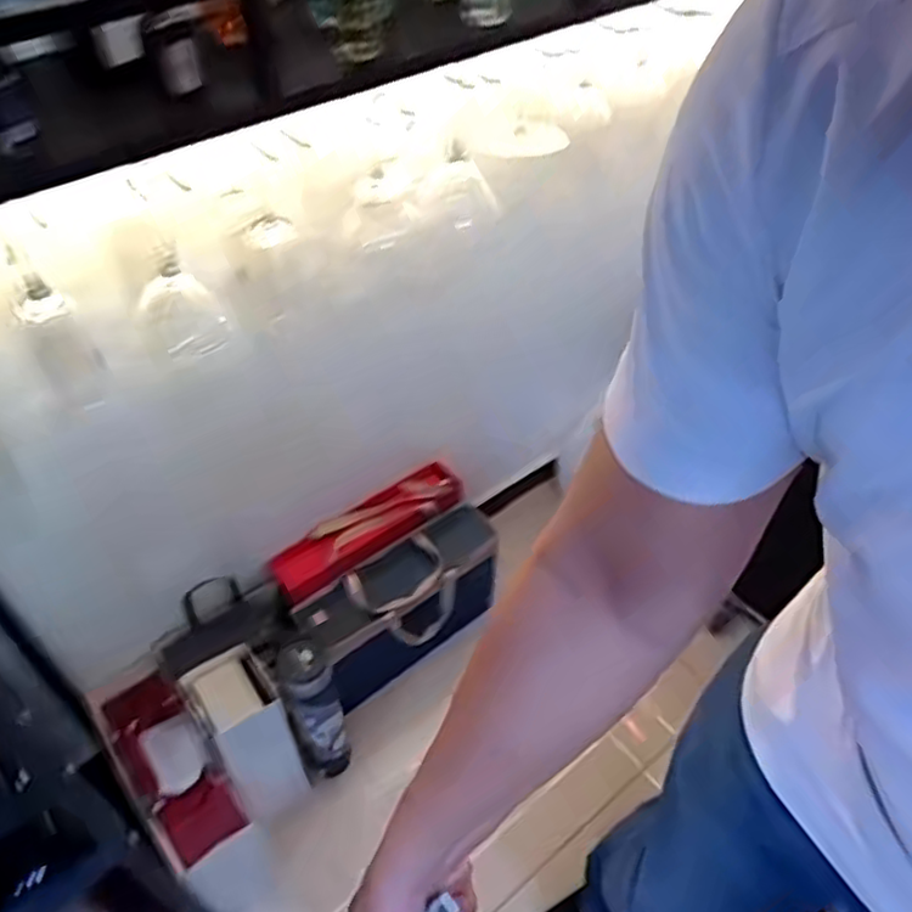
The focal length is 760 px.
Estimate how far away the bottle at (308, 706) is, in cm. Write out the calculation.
Edges: (293, 638), (335, 775)
Physical span ≈ 23.0 cm
Apparent span = √((335 - 293)² + (775 - 638)²) = 143 px
Distance = focal length · physical span / apparent span = 760 · 23.0 / 143 = 122.2 cm
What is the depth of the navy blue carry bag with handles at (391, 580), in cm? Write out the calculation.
Edges: (327, 652), (497, 540)
Physical span ≈ 37.5 cm
Apparent span = √((497 - 327)² + (652 - 540)²) = 204 px
Distance = focal length · physical span / apparent span = 760 · 37.5 / 204 = 139.7 cm
